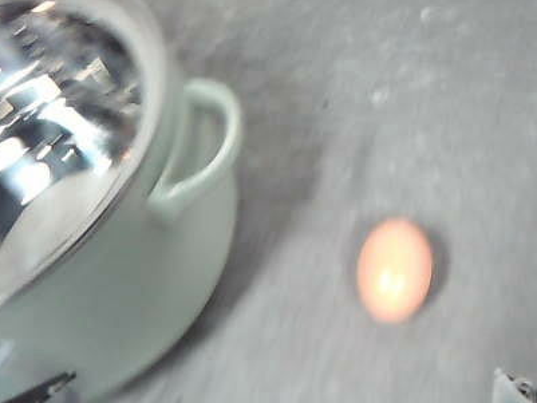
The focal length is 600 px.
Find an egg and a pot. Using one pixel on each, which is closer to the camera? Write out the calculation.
Egg: at (395, 255), depth: about 33.8 cm
Pot: at (51, 190), depth: about 42.9 cm
Depths: 33.8 < 42.9
Closer: egg
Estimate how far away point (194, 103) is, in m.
0.316
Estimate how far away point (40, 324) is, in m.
0.280
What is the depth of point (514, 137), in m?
0.395
